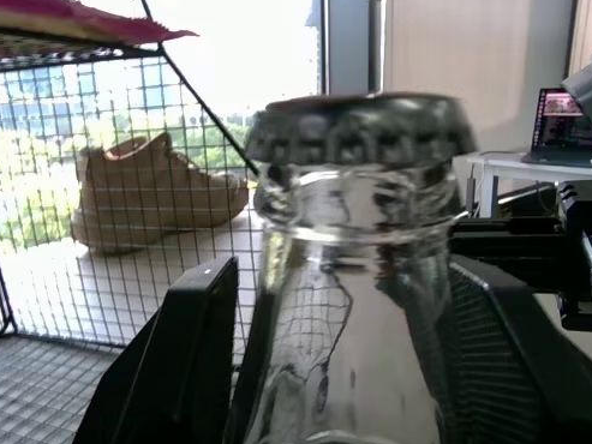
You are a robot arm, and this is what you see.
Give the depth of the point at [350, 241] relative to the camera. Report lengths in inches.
2.9in

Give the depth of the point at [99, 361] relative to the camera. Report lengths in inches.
13.1in

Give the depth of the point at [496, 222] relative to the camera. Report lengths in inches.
7.6in

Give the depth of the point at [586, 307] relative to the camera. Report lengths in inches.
6.8in

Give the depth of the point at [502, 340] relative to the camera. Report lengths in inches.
2.7in

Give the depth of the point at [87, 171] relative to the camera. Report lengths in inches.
20.6in

